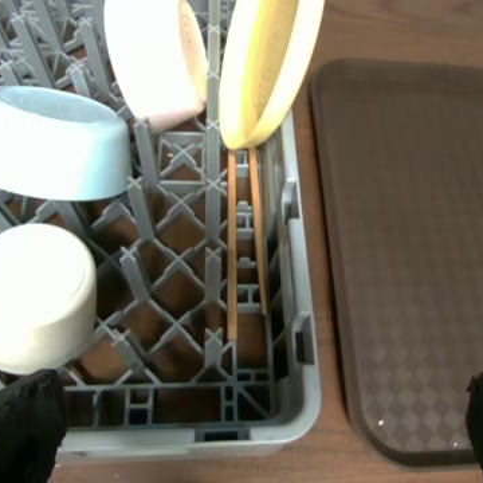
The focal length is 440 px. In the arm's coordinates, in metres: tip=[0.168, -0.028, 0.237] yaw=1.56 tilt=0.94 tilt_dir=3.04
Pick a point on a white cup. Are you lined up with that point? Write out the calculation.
White cup: at (46, 149)
Where the gripper would land if lowered straight down: (226, 435)
Error right in the picture ~ -0.124 m
Error up in the picture ~ 0.165 m
Picture right, in the arm's axes = (cos(yaw), sin(yaw)) = (cos(1.56), sin(1.56)) = (0.011, 1.000)
Picture up, in the arm's axes = (-sin(yaw), cos(yaw)) = (-1.000, 0.011)
Move = error right * picture right + error up * picture up = -0.124 * (0.011, 1.000) + 0.165 * (-1.000, 0.011) = (-0.166, -0.122) m
Goal = tip + move = (0.168, -0.028) + (-0.166, -0.122) = (0.002, -0.150) m
Length of the move = sqrt((-0.166)**2 + (-0.122)**2) = 0.206 m
Lined up (within 0.02 m)? 0.206 >= 0.02, so no
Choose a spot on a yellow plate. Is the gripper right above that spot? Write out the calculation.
Yellow plate: at (275, 24)
Where the gripper would land if lowered straight down: (226, 435)
Error right in the picture ~ 0.019 m
Error up in the picture ~ 0.250 m
Picture right, in the arm's axes = (cos(yaw), sin(yaw)) = (cos(1.56), sin(1.56)) = (0.011, 1.000)
Picture up, in the arm's axes = (-sin(yaw), cos(yaw)) = (-1.000, 0.011)
Move = error right * picture right + error up * picture up = 0.019 * (0.011, 1.000) + 0.250 * (-1.000, 0.011) = (-0.250, 0.022) m
Goal = tip + move = (0.168, -0.028) + (-0.250, 0.022) = (-0.082, -0.006) m
Length of the move = sqrt((-0.250)**2 + 0.022**2) = 0.251 m
Lined up (within 0.02 m)? 0.251 >= 0.02, so no
